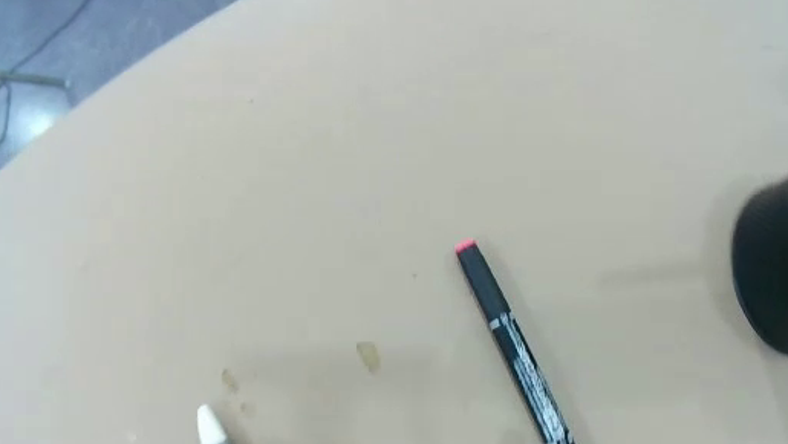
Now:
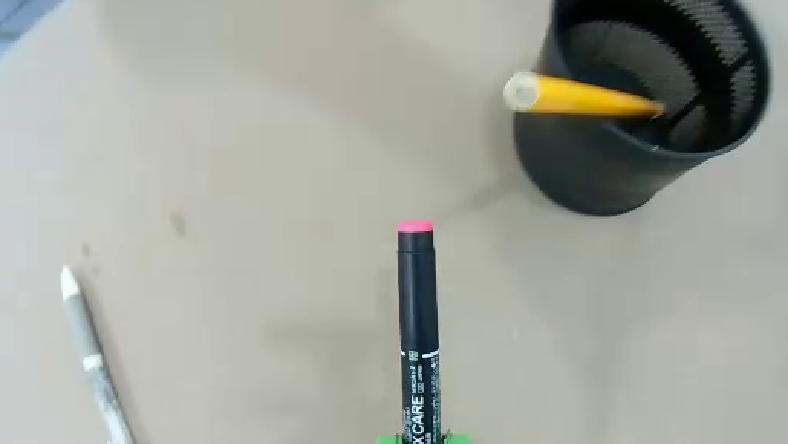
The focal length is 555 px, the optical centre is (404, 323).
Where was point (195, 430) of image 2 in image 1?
out of view
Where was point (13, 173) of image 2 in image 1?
[110, 270]
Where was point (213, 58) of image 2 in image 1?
[402, 146]
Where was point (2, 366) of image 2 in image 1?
out of view
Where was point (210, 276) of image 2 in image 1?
[416, 428]
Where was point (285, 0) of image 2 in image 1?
[488, 81]
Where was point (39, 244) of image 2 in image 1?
[156, 369]
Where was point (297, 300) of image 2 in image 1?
out of view
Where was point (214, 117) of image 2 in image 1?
[412, 224]
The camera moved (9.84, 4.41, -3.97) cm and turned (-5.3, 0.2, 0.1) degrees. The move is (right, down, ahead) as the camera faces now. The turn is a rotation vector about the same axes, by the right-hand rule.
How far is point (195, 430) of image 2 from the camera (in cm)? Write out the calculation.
Match in image 1: out of view, so can't triangulate
Depth by eye ≈ 25.9 cm
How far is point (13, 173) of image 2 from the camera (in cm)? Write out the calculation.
Match in image 1: (110, 270)
Lens distortion: too large to triangulate
Depth by eye ≈ 26.6 cm
